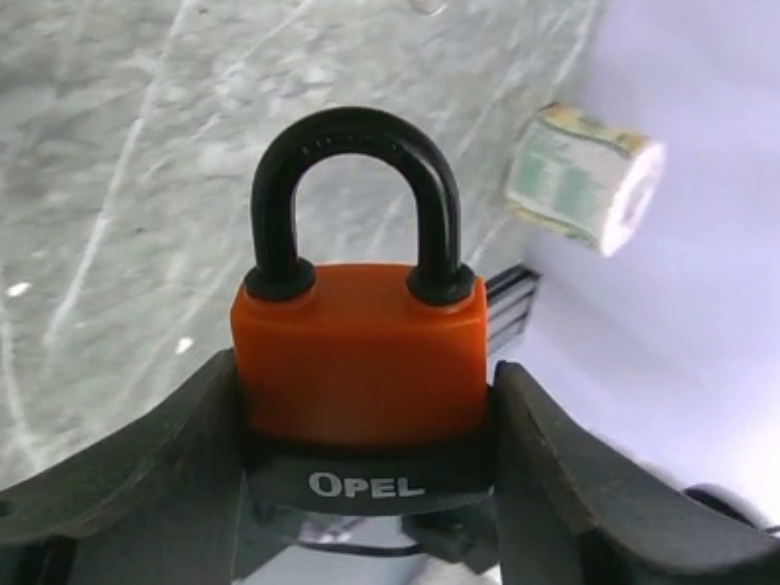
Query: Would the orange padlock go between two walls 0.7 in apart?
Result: nope
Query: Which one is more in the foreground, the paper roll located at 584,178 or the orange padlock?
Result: The orange padlock, by the look of it.
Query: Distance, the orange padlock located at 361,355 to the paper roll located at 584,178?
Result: About 19.5 in.
